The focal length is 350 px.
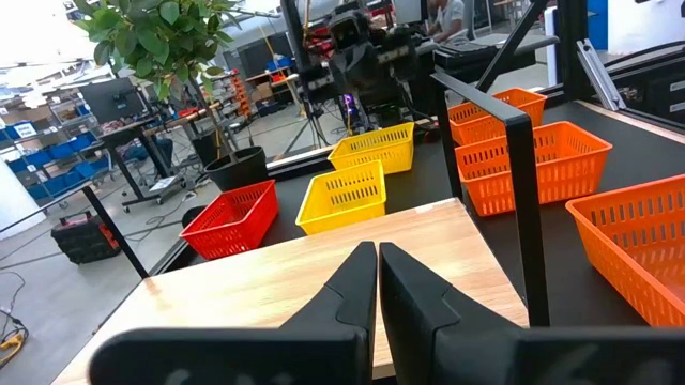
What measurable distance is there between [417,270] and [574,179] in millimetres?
555

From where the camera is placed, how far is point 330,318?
61 millimetres

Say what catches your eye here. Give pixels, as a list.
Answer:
- shelf (320, 266)

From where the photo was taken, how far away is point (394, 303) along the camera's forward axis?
0.268 ft

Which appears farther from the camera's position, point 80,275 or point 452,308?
point 80,275

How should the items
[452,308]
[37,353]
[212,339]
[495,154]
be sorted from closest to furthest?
1. [212,339]
2. [452,308]
3. [495,154]
4. [37,353]

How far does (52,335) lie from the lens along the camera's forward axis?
208.6 centimetres

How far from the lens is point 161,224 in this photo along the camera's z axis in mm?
2902

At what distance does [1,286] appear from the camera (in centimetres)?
296.3

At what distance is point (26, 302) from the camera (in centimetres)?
259.4

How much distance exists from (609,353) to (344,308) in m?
0.040

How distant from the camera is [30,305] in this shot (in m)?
2.533

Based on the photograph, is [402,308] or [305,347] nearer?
[305,347]

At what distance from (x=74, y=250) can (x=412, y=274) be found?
149.84 inches

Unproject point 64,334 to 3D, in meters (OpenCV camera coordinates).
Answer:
(-1.686, 0.831, 2.057)

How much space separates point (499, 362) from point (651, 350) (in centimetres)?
1.5

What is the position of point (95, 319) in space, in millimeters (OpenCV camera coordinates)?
(-1519, 751, 2084)

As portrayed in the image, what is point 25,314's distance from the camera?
2.434 m
